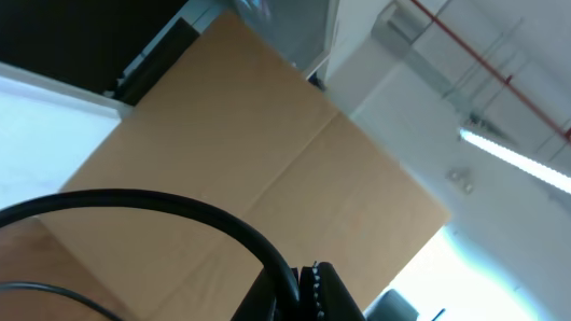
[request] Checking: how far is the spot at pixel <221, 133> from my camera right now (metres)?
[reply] Roughly 0.9 meters.
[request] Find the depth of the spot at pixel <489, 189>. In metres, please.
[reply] Roughly 3.5 meters.
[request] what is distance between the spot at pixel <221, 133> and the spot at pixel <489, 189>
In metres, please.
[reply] Roughly 3.5 meters.
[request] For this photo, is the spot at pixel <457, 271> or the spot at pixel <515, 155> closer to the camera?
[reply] The spot at pixel <515, 155>.
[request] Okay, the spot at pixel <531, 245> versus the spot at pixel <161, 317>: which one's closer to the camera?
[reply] The spot at pixel <161, 317>.
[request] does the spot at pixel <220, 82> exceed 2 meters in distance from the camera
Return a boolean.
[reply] False
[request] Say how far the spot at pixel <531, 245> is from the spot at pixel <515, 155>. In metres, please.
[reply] Roughly 1.1 meters.
